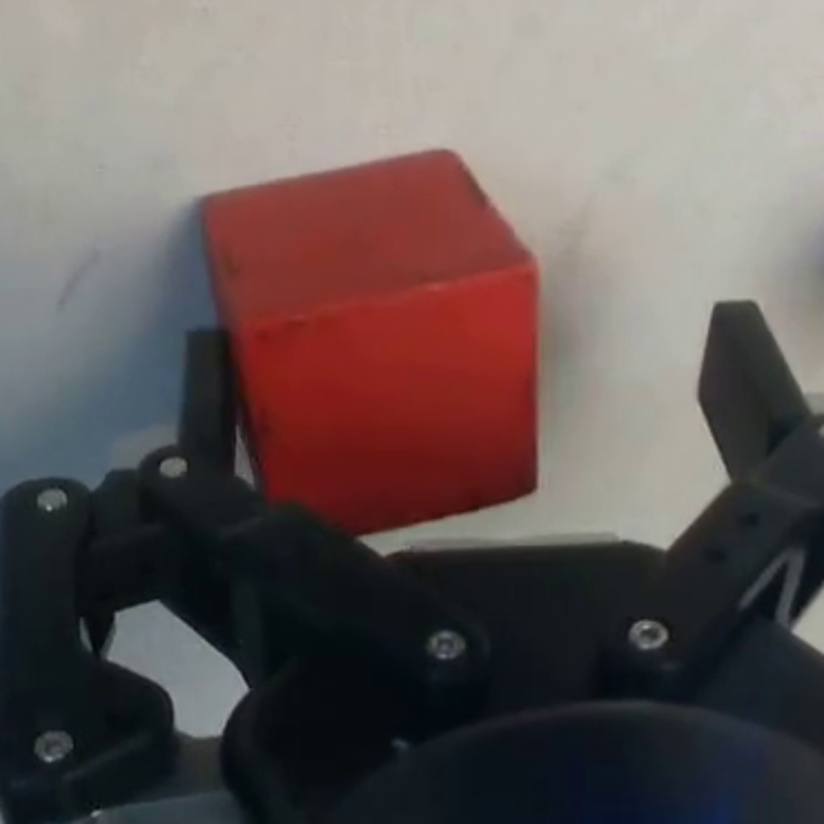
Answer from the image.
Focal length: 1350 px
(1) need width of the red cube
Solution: 5.0 cm
